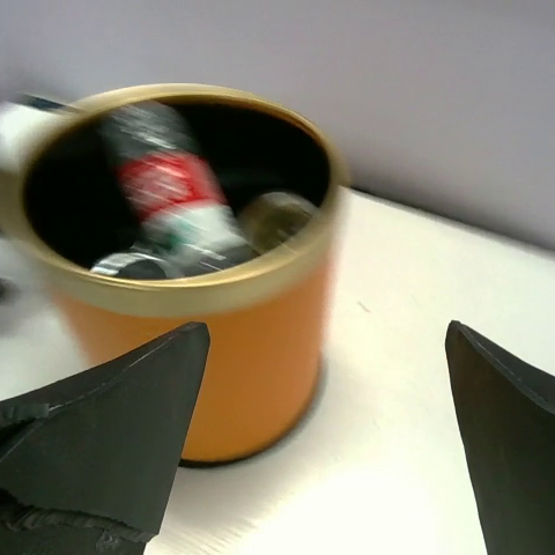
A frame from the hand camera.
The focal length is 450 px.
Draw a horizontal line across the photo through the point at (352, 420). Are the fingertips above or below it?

above

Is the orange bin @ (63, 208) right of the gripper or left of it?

left

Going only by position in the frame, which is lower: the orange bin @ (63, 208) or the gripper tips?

the gripper tips

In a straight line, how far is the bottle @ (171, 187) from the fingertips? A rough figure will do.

240 millimetres

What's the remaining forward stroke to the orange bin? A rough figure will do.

181 millimetres

